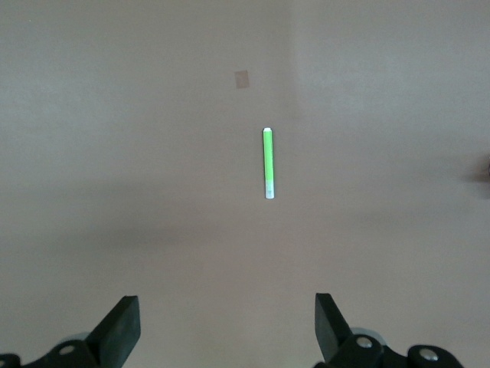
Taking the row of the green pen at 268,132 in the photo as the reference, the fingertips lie below it.
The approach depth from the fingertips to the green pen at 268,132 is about 39.3 centimeters.
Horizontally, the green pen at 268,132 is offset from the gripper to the right.
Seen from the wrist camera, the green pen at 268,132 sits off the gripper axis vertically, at 12.9 centimeters up.
